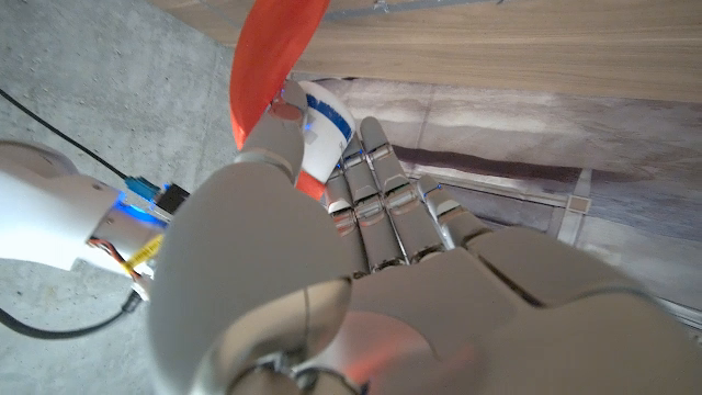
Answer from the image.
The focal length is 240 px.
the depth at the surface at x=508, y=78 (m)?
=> 0.457 meters from the camera.
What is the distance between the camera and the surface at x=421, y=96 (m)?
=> 0.600 meters.
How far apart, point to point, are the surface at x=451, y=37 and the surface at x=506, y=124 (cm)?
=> Best guess: 21.3 centimeters.
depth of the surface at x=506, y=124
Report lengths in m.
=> Its depth is about 0.498 meters.
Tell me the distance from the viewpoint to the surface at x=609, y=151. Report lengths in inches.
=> The camera is 16.1 inches from the surface at x=609, y=151.
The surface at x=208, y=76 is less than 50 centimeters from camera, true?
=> no
